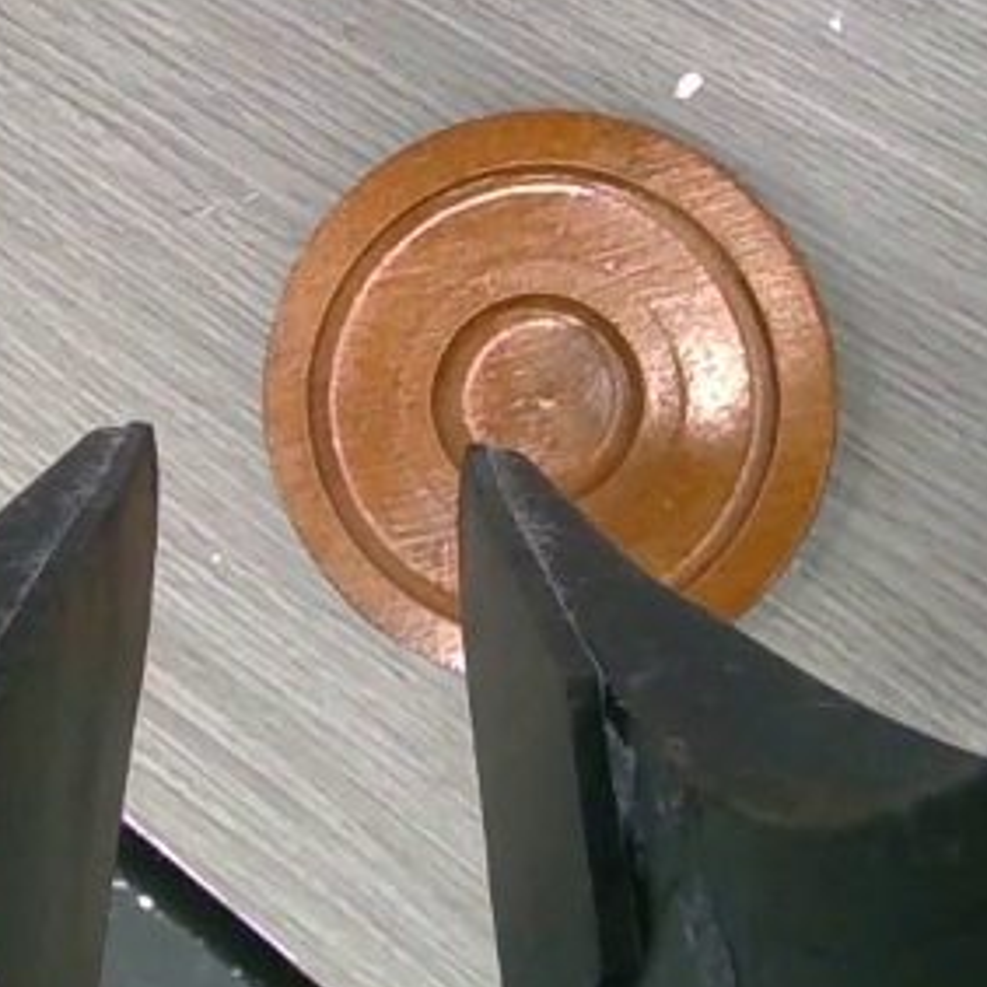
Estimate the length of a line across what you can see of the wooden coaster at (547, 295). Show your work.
Actual span ≈ 10.9 cm
Edges: (266, 432), (823, 326)
Apparent span = √((823 - 266)² + (432 - 326)²) = 567 px
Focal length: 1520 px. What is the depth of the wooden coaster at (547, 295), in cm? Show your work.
Depth = focal length × actual span / apparent span = 1520 × 10.9 / 567 = 29.2 cm
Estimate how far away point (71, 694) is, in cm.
10.4
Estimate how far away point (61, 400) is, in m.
0.330
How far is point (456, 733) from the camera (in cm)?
30.0
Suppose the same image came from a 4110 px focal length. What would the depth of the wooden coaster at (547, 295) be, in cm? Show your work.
Depth = focal length × actual span / apparent span = 4110 × 10.9 / 567 = 79.0 cm
